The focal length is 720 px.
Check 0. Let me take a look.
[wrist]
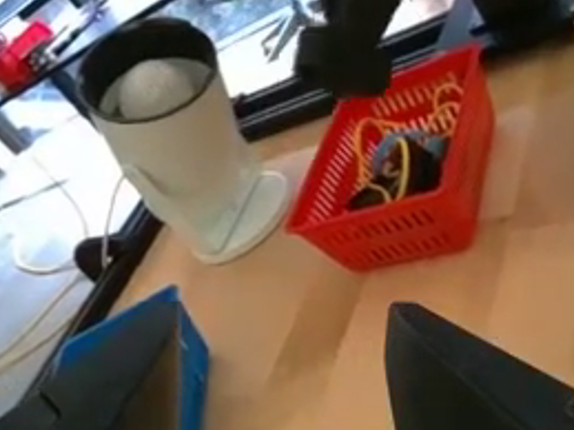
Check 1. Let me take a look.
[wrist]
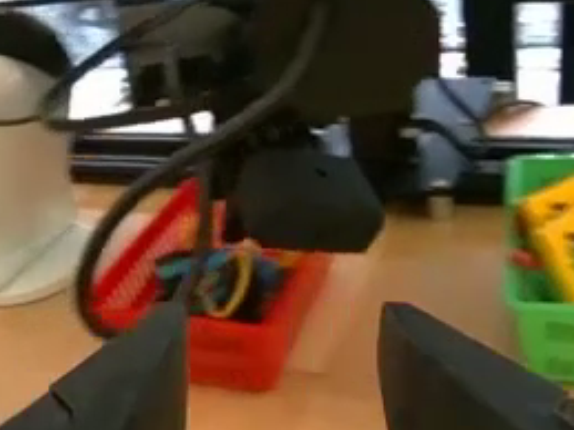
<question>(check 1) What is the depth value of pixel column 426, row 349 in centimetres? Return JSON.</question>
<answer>{"answer_cm": 9}</answer>
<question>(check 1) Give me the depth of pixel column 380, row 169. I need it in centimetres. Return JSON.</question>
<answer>{"answer_cm": 54}</answer>
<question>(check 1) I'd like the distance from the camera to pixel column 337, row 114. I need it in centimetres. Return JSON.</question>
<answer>{"answer_cm": 26}</answer>
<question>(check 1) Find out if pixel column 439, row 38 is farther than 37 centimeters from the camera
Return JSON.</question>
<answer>{"answer": false}</answer>
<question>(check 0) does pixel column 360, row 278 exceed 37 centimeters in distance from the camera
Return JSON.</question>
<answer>{"answer": true}</answer>
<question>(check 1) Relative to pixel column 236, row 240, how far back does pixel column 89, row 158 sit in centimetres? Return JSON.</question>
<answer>{"answer_cm": 27}</answer>
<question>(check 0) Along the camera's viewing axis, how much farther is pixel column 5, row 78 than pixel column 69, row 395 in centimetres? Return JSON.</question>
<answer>{"answer_cm": 260}</answer>
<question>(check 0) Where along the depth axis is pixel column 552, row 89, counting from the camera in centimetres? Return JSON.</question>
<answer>{"answer_cm": 51}</answer>
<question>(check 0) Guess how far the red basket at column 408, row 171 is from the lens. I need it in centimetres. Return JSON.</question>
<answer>{"answer_cm": 44}</answer>
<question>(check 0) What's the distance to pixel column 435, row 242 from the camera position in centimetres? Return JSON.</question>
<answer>{"answer_cm": 44}</answer>
